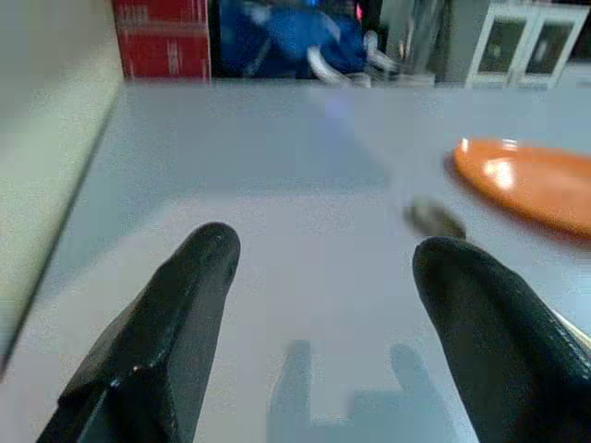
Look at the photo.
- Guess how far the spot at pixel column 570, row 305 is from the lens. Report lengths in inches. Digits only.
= 10.3
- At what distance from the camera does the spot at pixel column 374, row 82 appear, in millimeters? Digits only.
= 792
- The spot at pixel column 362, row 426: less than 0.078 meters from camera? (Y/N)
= N
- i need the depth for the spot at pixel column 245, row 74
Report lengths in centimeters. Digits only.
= 85.5
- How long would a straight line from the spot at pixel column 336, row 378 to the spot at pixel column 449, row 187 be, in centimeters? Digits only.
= 26.9
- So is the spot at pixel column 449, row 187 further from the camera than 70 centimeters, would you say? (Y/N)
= N
